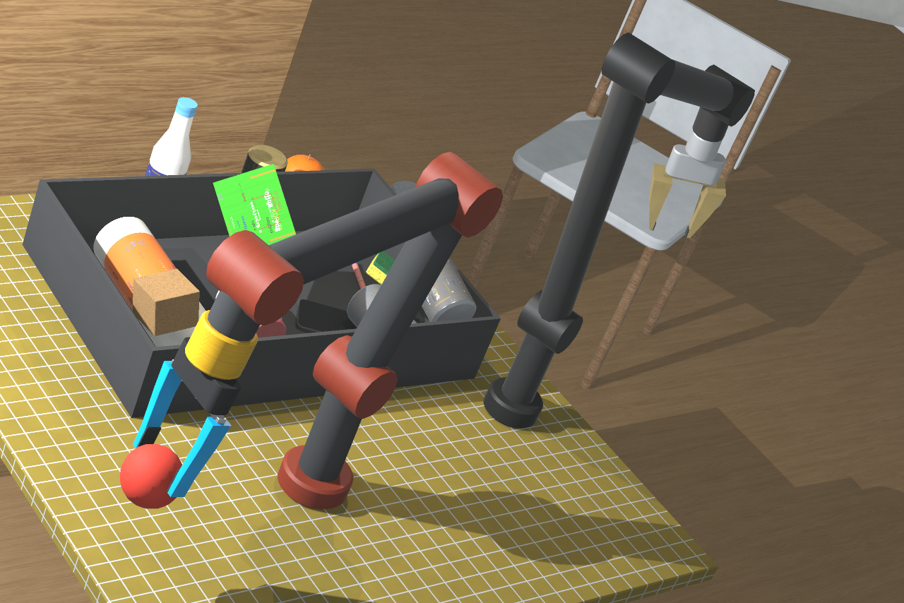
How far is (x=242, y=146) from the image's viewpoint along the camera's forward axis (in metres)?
3.70

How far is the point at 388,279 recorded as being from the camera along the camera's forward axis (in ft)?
8.43

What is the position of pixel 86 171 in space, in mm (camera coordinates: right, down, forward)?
(-651, -231, 3514)

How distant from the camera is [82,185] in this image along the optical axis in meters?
2.94

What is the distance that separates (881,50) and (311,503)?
5203mm

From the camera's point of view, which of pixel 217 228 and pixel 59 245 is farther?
pixel 217 228

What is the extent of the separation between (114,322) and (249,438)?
248mm

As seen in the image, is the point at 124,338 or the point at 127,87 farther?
the point at 127,87

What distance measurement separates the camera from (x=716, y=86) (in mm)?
2884

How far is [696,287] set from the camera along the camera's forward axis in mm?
5468

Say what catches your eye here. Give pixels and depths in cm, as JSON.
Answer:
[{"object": "pen", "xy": [358, 275], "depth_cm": 318.6}]

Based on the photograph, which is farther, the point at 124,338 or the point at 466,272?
the point at 466,272

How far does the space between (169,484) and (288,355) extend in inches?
18.92

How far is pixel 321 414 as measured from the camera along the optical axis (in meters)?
2.65

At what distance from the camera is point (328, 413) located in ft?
8.65

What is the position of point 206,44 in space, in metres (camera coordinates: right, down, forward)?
(-0.434, -0.454, 3.484)

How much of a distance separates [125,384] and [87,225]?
1.207 feet

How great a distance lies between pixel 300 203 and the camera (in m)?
3.21
